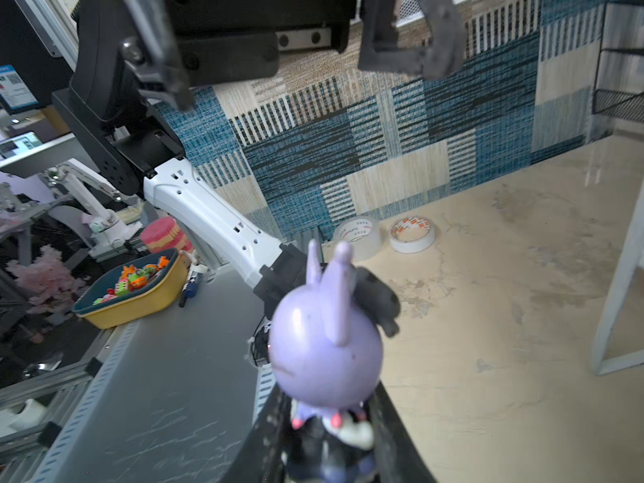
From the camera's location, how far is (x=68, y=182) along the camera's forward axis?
3.302ft

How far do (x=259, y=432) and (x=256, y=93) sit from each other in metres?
0.617

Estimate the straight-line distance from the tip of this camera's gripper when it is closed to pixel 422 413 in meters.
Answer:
0.290

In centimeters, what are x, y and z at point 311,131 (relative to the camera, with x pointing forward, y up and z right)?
(61.9, 23.5, -2.3)

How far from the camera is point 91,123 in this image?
0.317 meters

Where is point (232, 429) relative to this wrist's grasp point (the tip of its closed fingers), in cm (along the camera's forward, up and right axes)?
(28.8, -19.5, -12.4)

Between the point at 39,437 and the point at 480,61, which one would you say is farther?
the point at 480,61

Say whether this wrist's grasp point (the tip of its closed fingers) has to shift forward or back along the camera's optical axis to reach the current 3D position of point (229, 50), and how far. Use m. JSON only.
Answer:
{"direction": "forward", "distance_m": 0.041}

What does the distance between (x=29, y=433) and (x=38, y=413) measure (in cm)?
8.4

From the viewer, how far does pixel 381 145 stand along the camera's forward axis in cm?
64.4

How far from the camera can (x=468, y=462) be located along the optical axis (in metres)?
0.272

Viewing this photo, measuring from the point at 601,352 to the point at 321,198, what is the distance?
0.558 metres

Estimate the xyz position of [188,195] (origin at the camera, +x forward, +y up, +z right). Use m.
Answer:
(0.366, 0.058, -0.178)

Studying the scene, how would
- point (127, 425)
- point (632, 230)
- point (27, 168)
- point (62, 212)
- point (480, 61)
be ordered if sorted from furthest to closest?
point (62, 212)
point (27, 168)
point (480, 61)
point (127, 425)
point (632, 230)

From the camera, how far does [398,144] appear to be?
0.644 m

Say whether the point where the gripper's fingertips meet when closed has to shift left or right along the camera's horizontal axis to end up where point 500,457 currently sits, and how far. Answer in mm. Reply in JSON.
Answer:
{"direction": "right", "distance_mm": 175}

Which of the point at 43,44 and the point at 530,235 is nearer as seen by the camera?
the point at 530,235

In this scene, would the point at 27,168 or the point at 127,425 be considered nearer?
the point at 127,425

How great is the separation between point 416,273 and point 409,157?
1.000 ft

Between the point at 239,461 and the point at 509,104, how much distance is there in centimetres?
79.0

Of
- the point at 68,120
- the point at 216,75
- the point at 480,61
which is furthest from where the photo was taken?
the point at 480,61

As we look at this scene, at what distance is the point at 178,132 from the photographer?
597 millimetres

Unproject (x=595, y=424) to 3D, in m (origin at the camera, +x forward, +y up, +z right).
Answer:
(0.260, -0.166, 0.265)

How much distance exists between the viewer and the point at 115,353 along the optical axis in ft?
1.996

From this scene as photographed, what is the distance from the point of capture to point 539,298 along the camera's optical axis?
0.373 m

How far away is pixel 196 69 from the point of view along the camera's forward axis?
0.445 ft

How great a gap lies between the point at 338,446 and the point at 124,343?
733 mm
